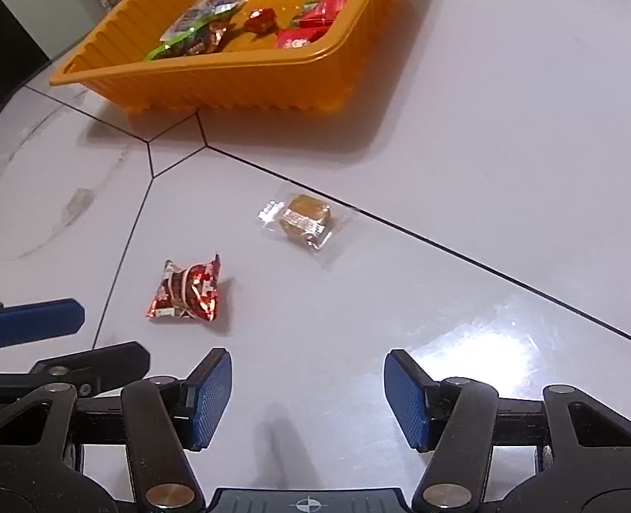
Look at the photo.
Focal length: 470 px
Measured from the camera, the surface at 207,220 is 276 mm away.
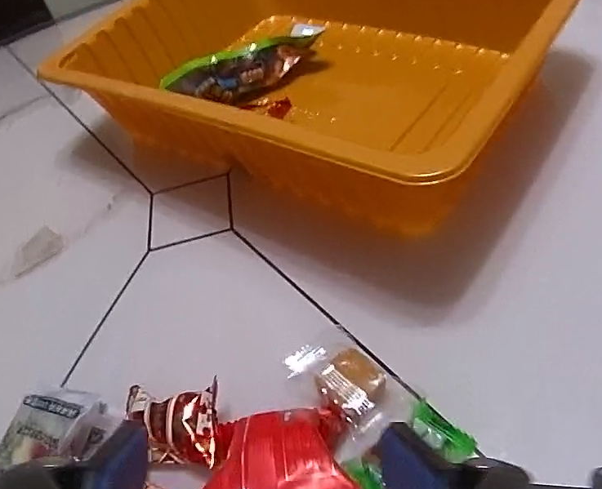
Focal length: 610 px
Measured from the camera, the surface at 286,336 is 253 mm away.
